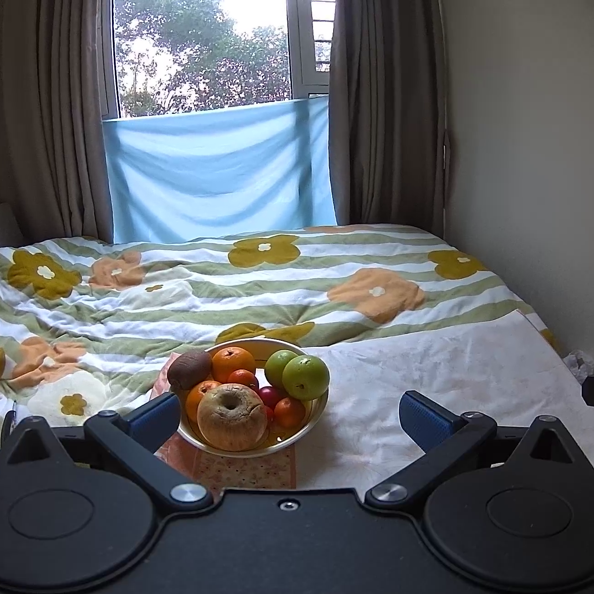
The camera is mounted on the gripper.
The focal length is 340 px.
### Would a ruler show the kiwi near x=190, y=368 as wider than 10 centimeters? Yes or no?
no

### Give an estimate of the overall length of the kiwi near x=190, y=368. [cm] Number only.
6.2

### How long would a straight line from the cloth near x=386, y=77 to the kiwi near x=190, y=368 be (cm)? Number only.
150.5

